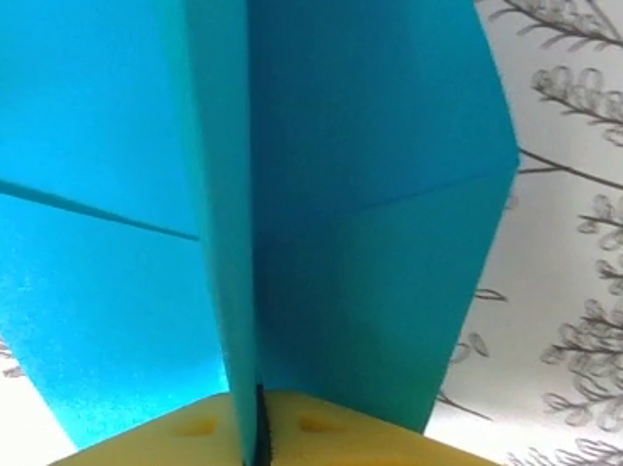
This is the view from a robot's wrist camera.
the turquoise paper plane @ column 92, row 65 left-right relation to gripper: left
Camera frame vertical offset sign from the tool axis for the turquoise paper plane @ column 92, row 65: up
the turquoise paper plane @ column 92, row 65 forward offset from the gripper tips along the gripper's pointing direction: 2.2 cm
